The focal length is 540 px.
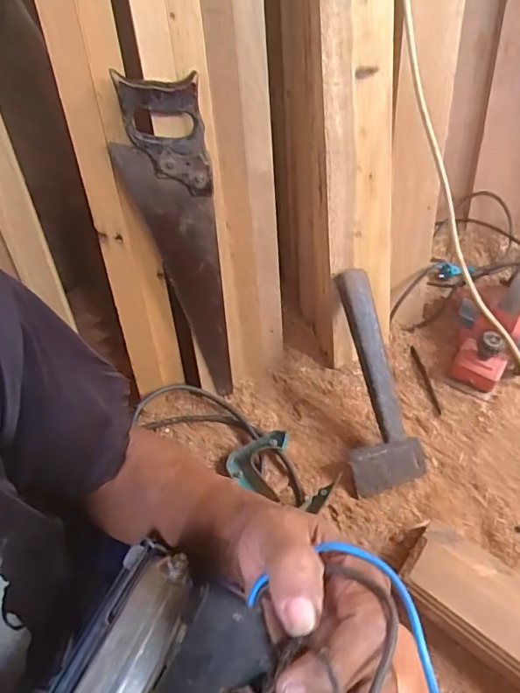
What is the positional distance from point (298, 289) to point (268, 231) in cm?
25.2

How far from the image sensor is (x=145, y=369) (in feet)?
2.65

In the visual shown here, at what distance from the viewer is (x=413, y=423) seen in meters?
0.90

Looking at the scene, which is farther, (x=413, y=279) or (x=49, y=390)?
(x=413, y=279)

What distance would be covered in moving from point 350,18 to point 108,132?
1.125ft

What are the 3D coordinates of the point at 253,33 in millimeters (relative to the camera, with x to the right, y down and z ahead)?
(-7, -342, 588)

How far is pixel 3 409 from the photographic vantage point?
0.973 ft

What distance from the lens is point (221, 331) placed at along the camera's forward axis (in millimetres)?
828

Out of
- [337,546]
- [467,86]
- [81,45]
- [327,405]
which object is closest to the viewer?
[337,546]

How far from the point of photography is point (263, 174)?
690mm

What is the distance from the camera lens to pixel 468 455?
2.863ft

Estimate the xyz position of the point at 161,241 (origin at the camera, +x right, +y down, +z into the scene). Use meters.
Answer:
(-0.129, -0.137, 0.707)

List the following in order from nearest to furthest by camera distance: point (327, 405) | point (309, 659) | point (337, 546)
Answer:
point (309, 659) → point (337, 546) → point (327, 405)

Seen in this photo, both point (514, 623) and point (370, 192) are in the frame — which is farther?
point (370, 192)

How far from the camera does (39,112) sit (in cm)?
78.4

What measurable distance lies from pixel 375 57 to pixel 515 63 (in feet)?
1.91

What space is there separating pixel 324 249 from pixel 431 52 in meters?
0.30

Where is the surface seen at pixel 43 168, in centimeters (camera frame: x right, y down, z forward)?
(-33.5, -27.5, 83.2)

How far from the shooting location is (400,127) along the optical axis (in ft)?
2.62

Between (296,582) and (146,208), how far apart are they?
0.53m

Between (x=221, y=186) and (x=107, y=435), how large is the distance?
1.278ft

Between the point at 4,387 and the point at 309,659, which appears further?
the point at 4,387

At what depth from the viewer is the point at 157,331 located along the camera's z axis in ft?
2.60
